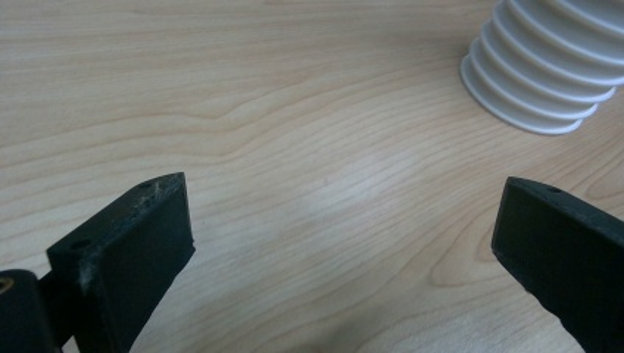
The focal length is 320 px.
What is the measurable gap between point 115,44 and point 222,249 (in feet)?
0.486

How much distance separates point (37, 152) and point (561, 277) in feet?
0.627

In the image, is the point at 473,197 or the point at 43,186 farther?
the point at 473,197

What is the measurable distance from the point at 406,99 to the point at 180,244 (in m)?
0.164

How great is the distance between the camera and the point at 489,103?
0.203 metres

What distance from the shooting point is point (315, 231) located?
137mm

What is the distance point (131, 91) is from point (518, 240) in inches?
7.17

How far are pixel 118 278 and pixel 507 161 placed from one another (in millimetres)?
194

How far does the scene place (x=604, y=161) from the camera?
7.69 inches

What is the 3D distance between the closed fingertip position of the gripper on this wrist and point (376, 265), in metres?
0.039

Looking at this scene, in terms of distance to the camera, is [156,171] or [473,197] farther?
[473,197]

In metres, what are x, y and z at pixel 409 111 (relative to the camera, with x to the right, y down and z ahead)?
(0.059, -0.040, 0.193)

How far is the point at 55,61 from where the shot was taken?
17.3cm

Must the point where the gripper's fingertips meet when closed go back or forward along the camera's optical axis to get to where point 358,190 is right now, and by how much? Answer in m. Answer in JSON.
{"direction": "forward", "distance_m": 0.039}

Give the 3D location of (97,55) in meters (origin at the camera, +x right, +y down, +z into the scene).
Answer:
(-0.122, -0.069, 0.180)

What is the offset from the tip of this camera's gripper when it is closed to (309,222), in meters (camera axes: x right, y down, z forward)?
(-0.011, 0.013, 0.026)

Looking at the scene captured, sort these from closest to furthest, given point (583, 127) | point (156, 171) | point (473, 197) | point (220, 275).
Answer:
point (220, 275) → point (156, 171) → point (473, 197) → point (583, 127)

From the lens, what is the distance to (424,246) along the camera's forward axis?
0.463 feet

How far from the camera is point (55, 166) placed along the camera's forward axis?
135mm

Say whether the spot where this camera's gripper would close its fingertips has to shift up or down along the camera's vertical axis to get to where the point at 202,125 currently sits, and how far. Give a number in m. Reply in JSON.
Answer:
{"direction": "up", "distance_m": 0.033}

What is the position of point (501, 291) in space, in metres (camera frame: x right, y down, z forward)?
(0.080, 0.049, 0.134)

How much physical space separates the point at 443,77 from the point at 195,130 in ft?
0.552

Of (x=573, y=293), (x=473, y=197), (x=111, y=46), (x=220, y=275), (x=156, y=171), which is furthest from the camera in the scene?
(x=111, y=46)

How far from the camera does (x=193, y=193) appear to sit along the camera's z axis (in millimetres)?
138

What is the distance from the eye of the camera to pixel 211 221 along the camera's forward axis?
0.132 meters

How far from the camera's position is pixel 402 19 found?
26.1cm

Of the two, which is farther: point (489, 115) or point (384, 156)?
point (489, 115)
